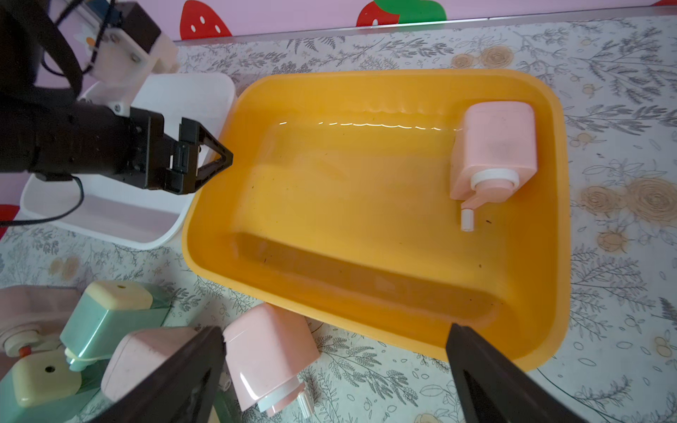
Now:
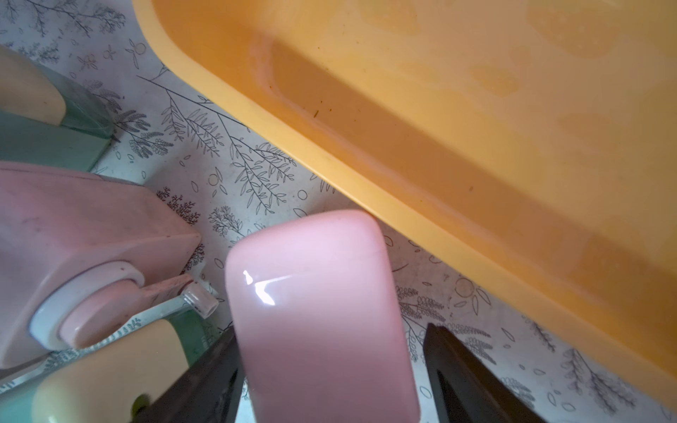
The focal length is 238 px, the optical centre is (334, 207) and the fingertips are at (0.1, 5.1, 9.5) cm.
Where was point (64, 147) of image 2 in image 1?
[150, 318]
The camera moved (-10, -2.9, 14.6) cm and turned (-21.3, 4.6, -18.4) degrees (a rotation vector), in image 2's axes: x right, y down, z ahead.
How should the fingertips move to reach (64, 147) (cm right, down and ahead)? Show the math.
Same point in image 1: (150, 318)
Lens distortion: small
With the camera's turn undone = (150, 318) rotated by (21.3, -4.6, 18.4) degrees = (116, 162)
Shift in x = 116 - 64 = 52 px
Pixels from centre = 116 - 334 = -218 px
Depth = (focal length * move right - pixels from centre * move ahead) / shift = (238 * (-10) - (-218) * 14.6) / 52 = (-2380 - (-3182.8)) / 52 = 802.8 / 52 = 15.4 cm
Right of the camera ≈ -17.6 cm
Down from the camera ≈ -3.6 cm
From the fingertips = (right, down, depth) - fingertips = (-17.6, -3.6, 15.4) - (0.1, 5.1, 9.5) = (-17.7, -8.7, 5.9) cm
Would closing now pinch that exact spot? no
